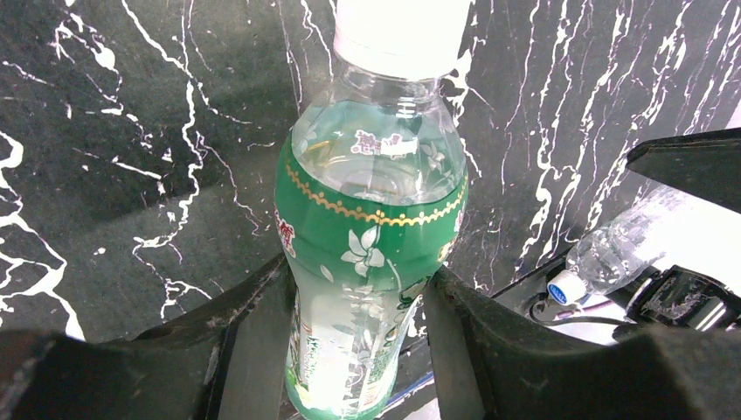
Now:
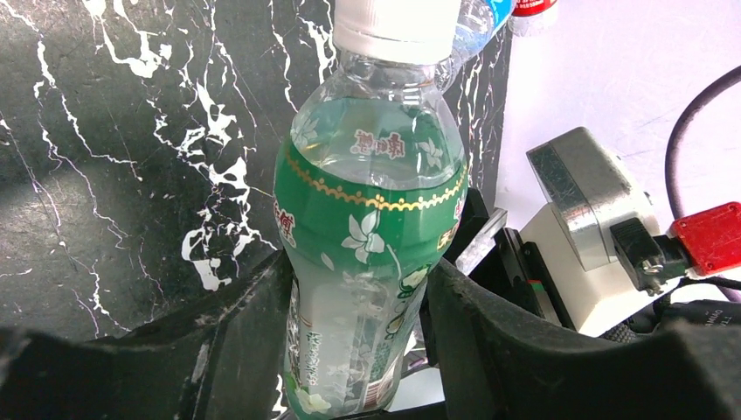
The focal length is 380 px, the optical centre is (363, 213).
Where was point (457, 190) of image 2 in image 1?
moved
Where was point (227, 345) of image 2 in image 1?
on the gripper
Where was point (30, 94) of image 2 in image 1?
out of view
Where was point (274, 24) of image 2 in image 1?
out of view
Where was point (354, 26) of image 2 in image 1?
moved
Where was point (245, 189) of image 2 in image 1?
[464, 89]
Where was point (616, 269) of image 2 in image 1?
out of view
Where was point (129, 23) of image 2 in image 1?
out of view
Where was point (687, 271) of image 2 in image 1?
moved
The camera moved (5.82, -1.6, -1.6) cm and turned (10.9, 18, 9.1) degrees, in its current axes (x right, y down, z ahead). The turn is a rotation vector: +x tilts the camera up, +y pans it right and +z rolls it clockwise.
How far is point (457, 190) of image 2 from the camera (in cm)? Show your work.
Match in image 1: it moved, so can't triangulate
Estimated depth ~ 10.6 cm
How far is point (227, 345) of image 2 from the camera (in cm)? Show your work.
Match in image 1: it moves with the camera, so can't triangulate
Estimated depth ~ 7.9 cm
